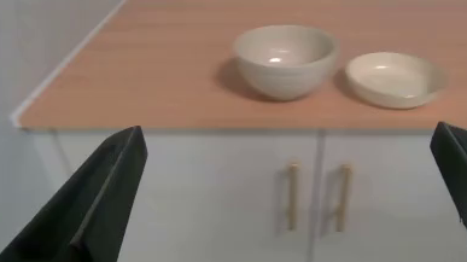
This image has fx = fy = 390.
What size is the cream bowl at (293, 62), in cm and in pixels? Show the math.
Physical span ≈ 12.9 cm
Edge pixels: (237, 62), (334, 62)
Span in the image = 334 − 237 = 97 px
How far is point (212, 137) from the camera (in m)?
0.550
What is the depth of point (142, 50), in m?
0.708
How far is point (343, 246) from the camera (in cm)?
71.2
